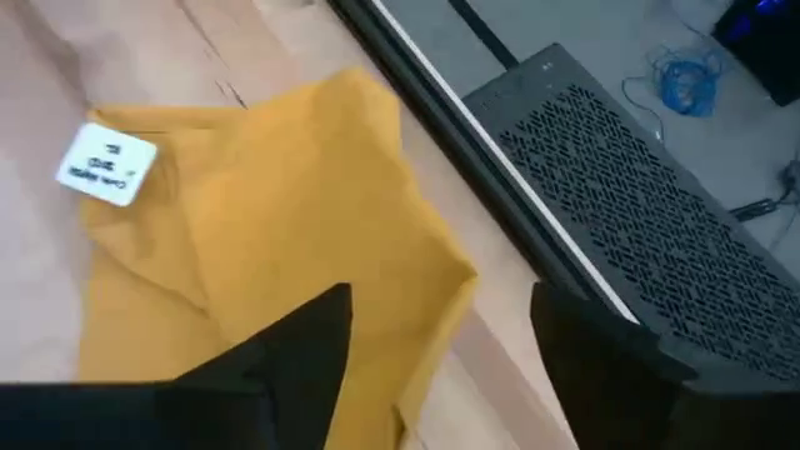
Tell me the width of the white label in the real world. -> 43 mm
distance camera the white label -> 207 mm
